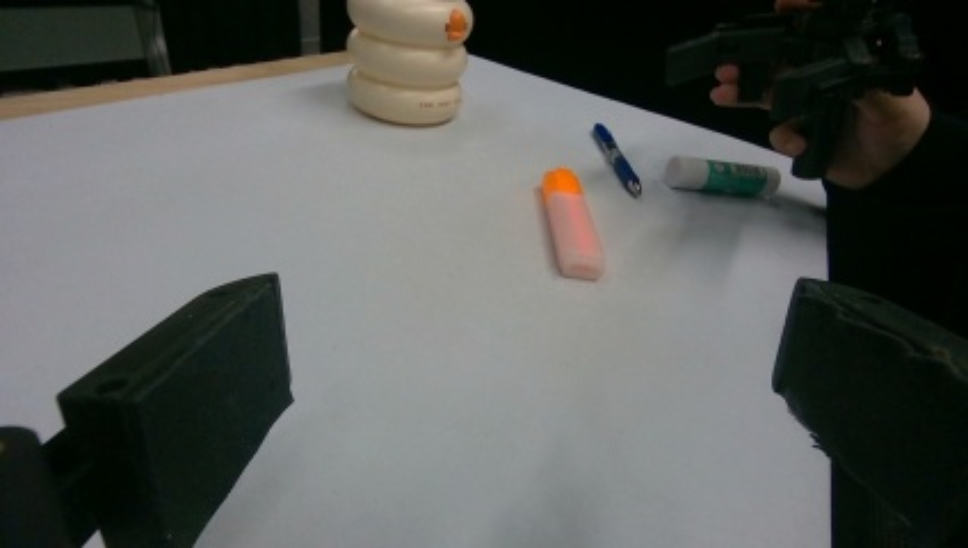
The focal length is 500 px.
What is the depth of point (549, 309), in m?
0.258
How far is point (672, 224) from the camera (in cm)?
36.0
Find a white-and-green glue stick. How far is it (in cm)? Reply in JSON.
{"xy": [722, 174], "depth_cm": 40.9}
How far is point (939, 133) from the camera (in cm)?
33.8
